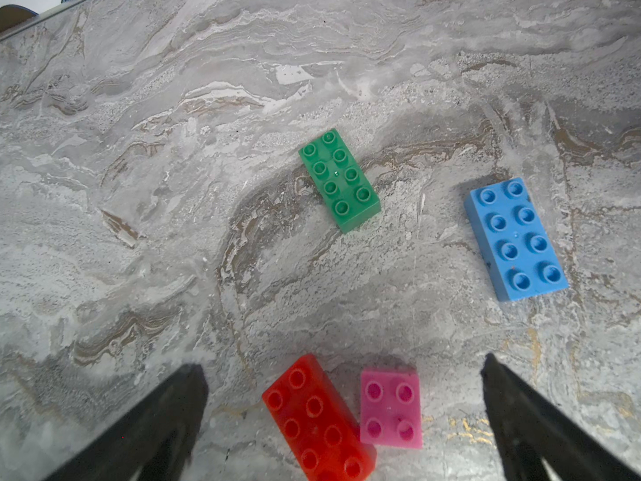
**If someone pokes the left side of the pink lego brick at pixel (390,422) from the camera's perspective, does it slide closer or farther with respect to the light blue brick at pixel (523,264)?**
closer

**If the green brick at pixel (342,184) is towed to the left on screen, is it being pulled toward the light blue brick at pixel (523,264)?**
no

